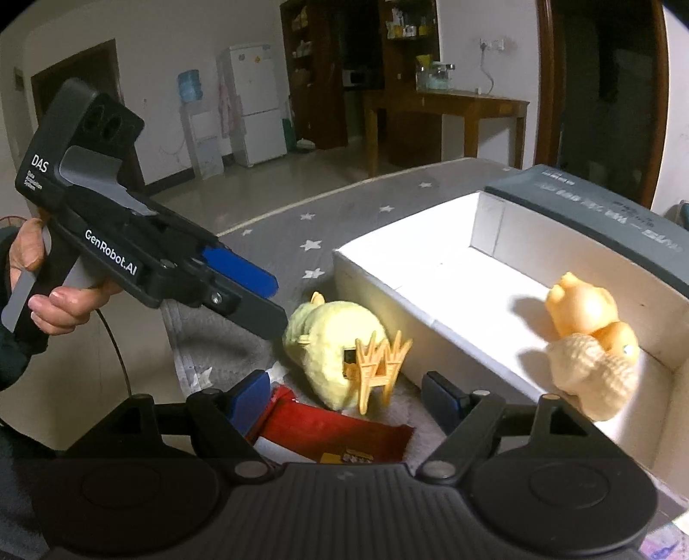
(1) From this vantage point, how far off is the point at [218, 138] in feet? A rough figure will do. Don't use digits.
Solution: ten feet
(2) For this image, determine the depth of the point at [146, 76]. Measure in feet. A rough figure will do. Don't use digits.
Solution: eight feet
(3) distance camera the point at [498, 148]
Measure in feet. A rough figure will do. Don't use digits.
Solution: six feet
